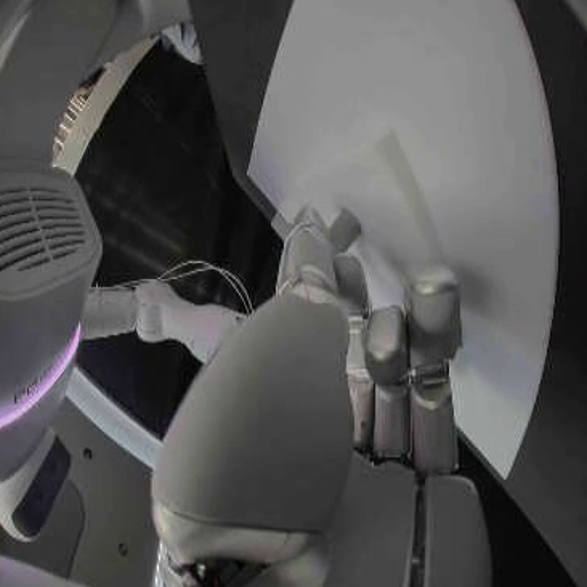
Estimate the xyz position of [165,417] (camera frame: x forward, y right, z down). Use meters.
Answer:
(1.438, -1.014, 0.758)

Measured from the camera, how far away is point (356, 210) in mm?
113

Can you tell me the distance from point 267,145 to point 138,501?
1.91 meters

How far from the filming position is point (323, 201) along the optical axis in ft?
0.47

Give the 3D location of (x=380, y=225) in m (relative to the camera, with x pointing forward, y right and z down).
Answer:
(0.101, 0.043, -0.027)

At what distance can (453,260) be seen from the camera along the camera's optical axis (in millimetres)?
75

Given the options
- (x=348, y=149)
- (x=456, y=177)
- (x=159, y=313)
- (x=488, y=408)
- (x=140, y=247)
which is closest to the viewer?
(x=456, y=177)

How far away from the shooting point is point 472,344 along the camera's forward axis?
0.318 ft

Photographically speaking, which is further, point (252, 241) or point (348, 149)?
point (252, 241)

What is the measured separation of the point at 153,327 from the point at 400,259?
0.45 m

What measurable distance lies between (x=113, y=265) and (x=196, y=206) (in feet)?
2.08

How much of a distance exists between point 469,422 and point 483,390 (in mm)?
119

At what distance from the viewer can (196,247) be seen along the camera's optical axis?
114.3 cm

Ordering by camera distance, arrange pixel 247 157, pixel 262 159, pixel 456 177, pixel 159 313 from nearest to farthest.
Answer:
1. pixel 456 177
2. pixel 262 159
3. pixel 247 157
4. pixel 159 313

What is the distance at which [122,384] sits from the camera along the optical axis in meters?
1.31

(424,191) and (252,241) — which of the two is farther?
(252,241)

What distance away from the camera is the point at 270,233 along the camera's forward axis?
1.16m

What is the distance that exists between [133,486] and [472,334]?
1.96m

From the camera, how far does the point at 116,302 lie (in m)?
0.36

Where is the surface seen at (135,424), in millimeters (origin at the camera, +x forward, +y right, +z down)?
(1428, -1347, 843)

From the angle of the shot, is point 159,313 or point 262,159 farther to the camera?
point 159,313

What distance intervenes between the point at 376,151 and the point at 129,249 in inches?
56.18

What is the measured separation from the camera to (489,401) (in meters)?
0.11
